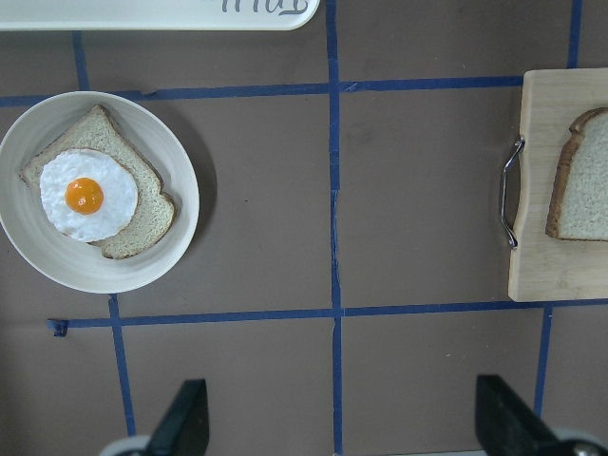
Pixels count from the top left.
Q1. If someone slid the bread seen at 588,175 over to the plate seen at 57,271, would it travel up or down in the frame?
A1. down

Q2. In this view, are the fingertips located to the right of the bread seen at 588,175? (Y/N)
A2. N

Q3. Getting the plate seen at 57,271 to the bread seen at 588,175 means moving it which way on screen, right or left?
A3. right

